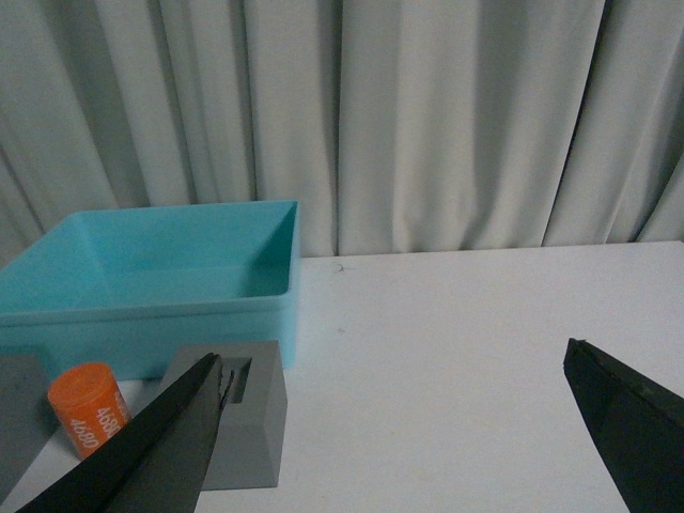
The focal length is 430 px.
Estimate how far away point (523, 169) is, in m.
0.59
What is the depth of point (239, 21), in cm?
48.5
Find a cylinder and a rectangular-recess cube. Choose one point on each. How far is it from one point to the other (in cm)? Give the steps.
Cylinder: pixel (89, 408), depth ≈ 33.1 cm
Rectangular-recess cube: pixel (241, 429), depth ≈ 30.4 cm
Offset across the image ≈ 12.6 cm
Depth offset = 33.1 − 30.4 = 2.7 cm
Distance = √(offset across the image² + depth offset²) = √(12.6² + 2.7²) = 12.9 cm
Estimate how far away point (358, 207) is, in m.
0.61
